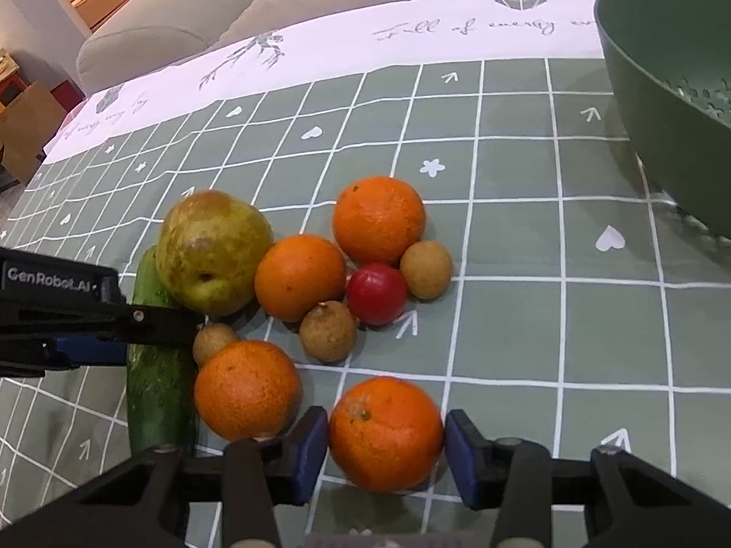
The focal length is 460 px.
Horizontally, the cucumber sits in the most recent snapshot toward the left.
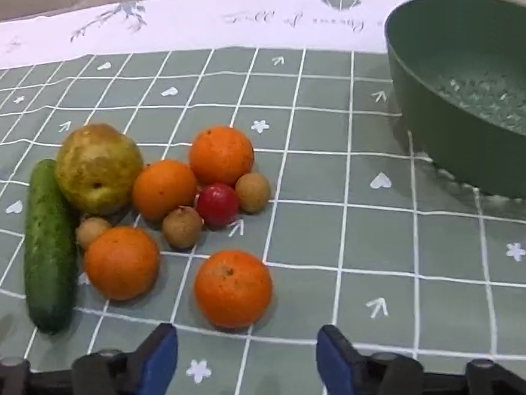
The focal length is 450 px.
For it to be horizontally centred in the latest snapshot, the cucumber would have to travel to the right.
